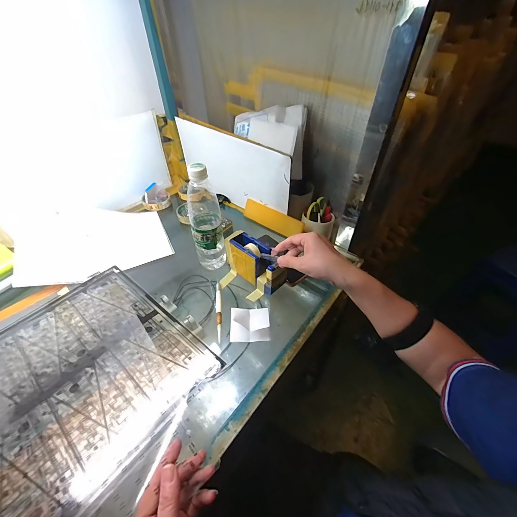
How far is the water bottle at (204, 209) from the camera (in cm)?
50.0
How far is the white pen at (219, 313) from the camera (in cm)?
47.3
